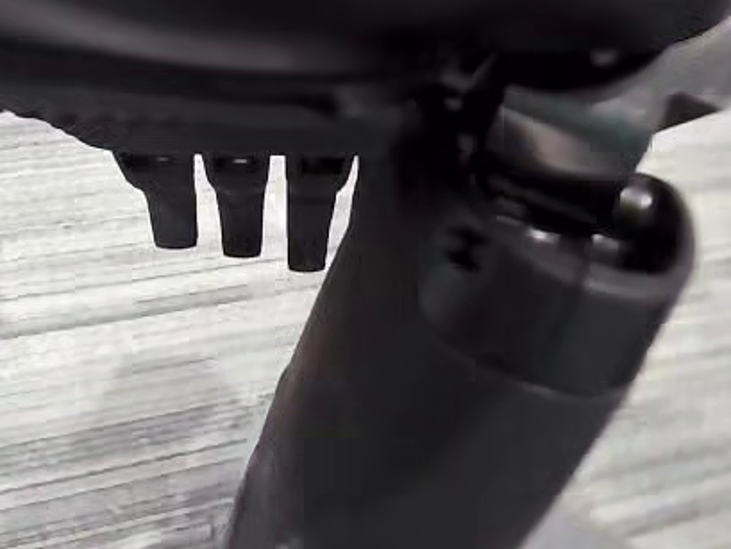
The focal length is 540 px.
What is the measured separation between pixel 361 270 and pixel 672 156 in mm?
807

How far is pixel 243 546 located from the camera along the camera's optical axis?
12.5cm

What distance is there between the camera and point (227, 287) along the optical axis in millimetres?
584

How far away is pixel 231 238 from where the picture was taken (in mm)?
169

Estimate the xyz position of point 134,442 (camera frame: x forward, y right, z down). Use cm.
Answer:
(54.1, -24.1, 17.6)

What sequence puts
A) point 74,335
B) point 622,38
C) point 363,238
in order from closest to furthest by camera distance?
point 622,38
point 363,238
point 74,335

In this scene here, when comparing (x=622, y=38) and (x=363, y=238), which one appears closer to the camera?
(x=622, y=38)

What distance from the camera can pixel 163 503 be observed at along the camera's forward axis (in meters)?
0.543

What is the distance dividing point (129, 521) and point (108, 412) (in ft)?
0.367

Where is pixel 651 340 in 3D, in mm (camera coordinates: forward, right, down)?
(66, 33, 8)

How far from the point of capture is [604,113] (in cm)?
5.6

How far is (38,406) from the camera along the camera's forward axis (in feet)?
1.710

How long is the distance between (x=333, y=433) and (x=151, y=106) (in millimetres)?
59

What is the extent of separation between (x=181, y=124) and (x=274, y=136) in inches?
0.42

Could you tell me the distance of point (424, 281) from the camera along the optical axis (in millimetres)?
69

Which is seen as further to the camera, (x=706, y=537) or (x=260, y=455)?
(x=706, y=537)

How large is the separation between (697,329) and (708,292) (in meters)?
0.052

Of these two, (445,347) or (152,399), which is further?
(152,399)

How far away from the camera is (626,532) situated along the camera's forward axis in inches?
26.59

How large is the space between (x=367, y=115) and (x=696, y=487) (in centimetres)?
80.6

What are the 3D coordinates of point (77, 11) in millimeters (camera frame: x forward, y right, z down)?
(43, -25, -23)

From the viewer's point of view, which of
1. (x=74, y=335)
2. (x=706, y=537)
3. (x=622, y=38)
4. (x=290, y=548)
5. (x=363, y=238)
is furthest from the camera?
(x=706, y=537)

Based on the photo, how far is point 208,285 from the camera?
57.8 centimetres
